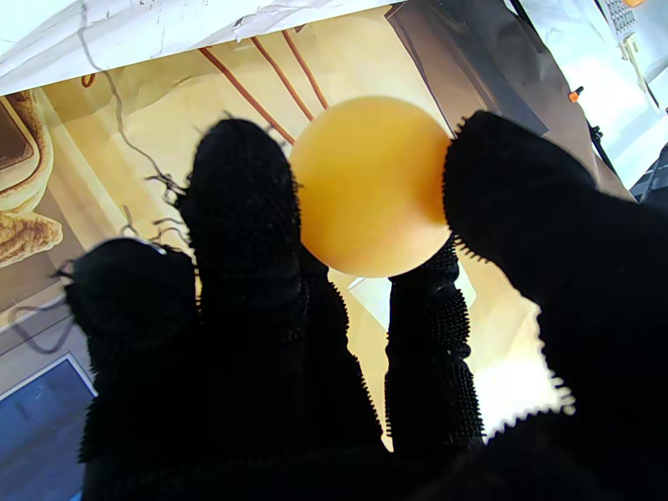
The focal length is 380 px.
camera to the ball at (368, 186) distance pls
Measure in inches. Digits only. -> 3.6
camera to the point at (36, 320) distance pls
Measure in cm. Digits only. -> 40.9
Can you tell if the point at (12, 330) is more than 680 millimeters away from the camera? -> no
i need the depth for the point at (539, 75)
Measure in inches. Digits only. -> 40.2
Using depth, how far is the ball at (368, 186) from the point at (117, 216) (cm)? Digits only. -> 46.4
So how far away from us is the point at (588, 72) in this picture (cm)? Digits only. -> 209.3
